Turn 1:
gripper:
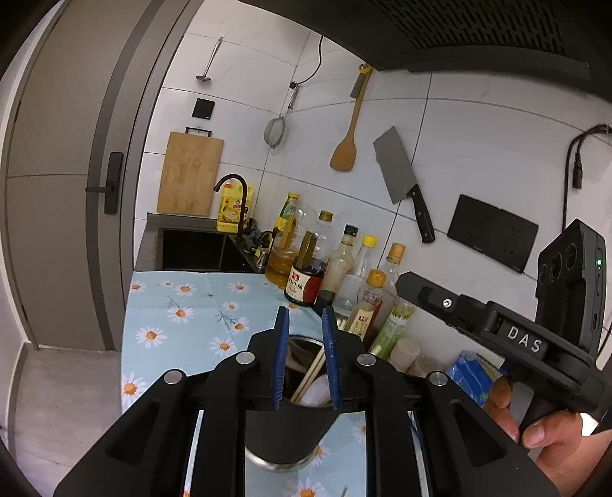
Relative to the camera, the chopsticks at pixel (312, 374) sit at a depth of 24.2 centimetres.
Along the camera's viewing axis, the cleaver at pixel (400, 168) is 47.6 centimetres out.
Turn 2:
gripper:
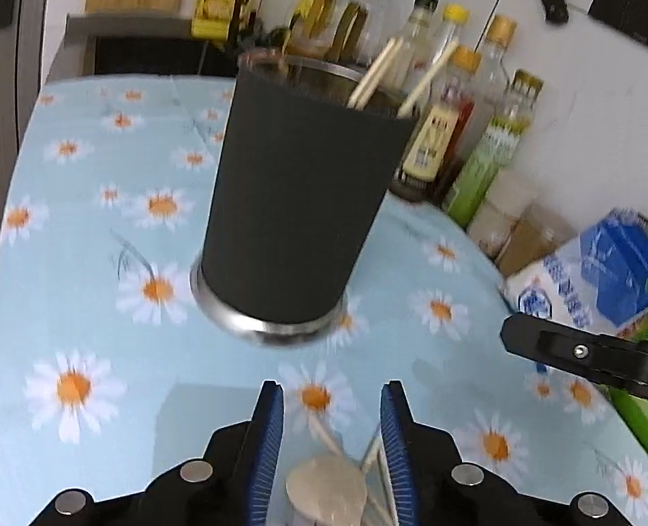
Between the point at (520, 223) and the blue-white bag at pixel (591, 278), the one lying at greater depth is the point at (520, 223).
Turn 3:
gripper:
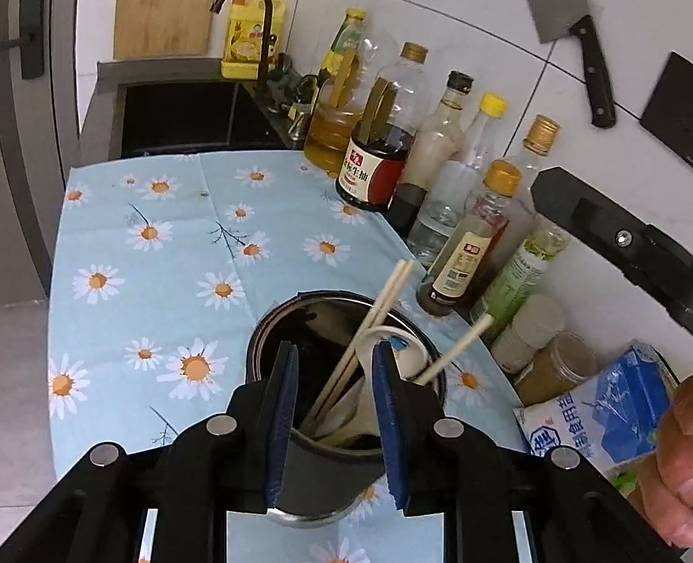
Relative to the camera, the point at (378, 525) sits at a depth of 27.7 centimetres.
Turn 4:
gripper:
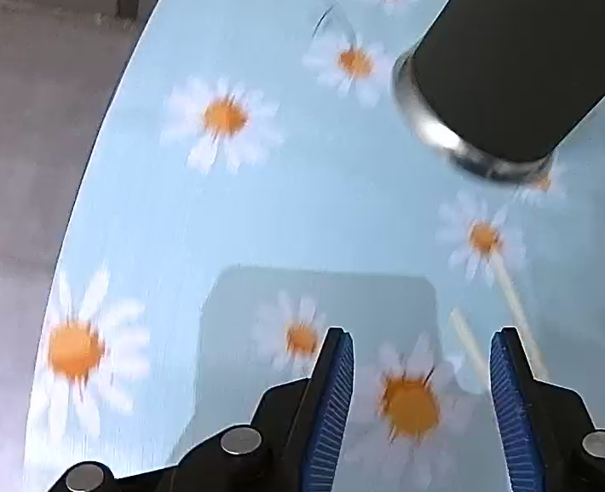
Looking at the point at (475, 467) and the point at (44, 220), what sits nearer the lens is the point at (475, 467).
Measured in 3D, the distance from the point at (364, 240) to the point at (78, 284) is 12.8 centimetres.
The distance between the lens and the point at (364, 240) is 24.3 centimetres.
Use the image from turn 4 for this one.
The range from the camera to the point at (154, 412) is 18.1 centimetres.
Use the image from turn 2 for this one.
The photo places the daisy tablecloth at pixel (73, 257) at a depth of 27.8 centimetres.
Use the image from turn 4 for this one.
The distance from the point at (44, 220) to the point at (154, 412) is 110.4 centimetres.
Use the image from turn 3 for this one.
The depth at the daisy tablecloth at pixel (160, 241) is 43.6 centimetres.
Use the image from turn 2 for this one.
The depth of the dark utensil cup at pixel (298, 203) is 21.9 centimetres.
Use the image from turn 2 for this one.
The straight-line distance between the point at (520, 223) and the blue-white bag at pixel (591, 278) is 9.8 centimetres.
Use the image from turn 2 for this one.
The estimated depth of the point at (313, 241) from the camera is 23.7 centimetres.
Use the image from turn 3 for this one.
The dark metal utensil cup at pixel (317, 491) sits 20.3 centimetres from the camera.
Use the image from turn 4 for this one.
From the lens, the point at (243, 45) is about 28.5 centimetres away.
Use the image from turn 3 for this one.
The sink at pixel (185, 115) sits 87.4 centimetres from the camera.
